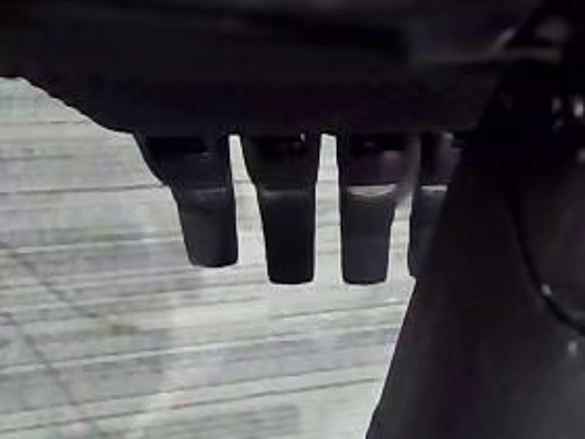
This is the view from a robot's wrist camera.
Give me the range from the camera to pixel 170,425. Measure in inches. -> 25.0 in
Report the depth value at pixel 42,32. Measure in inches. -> 2.3 in
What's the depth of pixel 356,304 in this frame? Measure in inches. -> 27.5 in
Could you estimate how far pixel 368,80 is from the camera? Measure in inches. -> 2.7 in
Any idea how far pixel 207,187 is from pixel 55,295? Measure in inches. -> 21.4 in
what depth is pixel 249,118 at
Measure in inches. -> 3.5 in
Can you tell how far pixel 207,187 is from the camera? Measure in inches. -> 6.4 in
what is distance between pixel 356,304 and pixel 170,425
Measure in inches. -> 9.2 in
